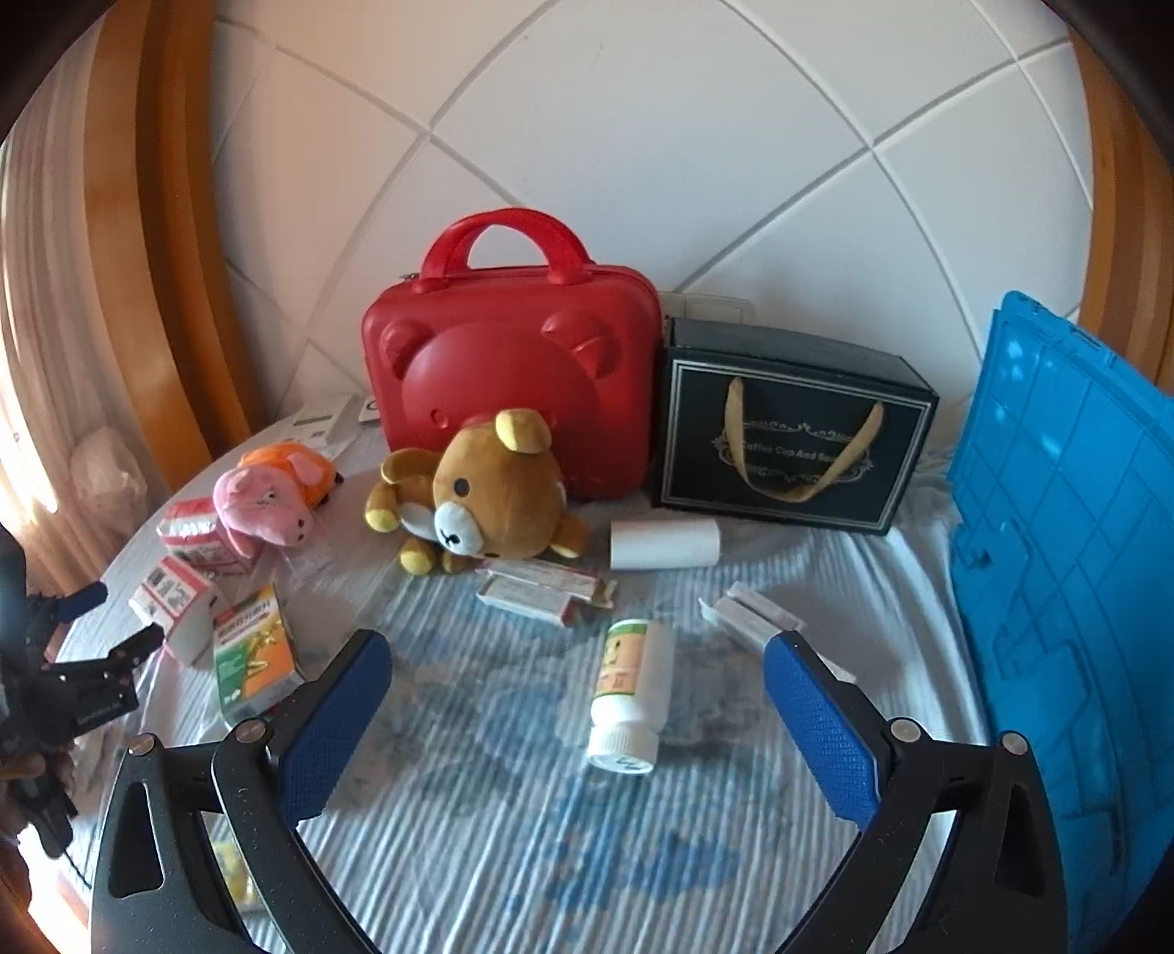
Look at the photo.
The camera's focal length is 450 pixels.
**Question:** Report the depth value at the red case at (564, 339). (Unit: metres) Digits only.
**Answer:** 0.360

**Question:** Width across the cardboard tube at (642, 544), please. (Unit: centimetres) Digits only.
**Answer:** 4.3

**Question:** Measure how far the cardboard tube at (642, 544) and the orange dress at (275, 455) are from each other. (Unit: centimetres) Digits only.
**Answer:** 40.6

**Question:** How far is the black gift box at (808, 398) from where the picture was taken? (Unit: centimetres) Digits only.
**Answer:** 36.0

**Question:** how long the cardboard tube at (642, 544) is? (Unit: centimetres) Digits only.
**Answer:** 9.7

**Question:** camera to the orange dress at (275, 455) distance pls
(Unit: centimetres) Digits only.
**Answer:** 42.5

